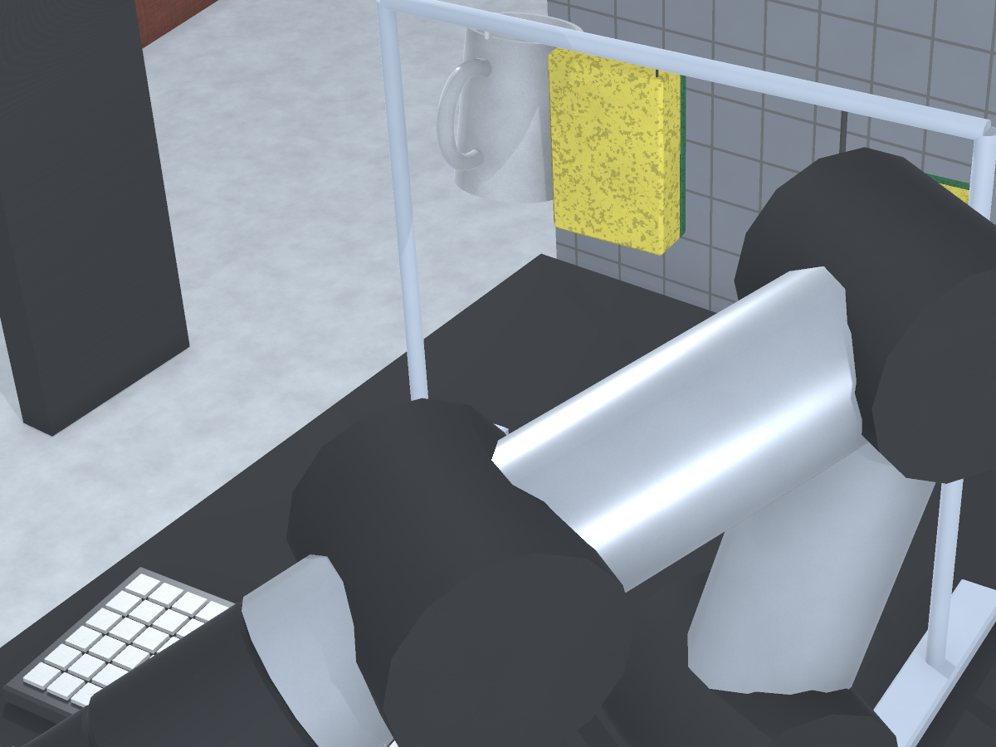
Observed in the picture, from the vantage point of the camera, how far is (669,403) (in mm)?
738

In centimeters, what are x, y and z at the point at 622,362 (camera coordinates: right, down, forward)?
(9.3, -0.8, 148.7)

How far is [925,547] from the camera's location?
4.235ft

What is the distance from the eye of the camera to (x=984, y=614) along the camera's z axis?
3.990 feet

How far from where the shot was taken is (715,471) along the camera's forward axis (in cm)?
73.5

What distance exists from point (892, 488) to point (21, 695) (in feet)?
2.02

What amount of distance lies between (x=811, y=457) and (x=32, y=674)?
0.62m

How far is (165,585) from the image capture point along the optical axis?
126.9 cm

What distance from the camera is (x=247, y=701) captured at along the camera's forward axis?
709 millimetres

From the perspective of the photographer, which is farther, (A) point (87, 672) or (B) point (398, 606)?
(A) point (87, 672)

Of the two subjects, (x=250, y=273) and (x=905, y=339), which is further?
(x=250, y=273)

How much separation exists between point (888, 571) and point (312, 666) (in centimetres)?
25.5

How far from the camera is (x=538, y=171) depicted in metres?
1.16

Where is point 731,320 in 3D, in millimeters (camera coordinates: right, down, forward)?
(89, -20, 763)

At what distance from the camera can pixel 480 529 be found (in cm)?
69.2

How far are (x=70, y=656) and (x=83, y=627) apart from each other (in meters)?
0.03

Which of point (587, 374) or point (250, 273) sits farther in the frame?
point (250, 273)
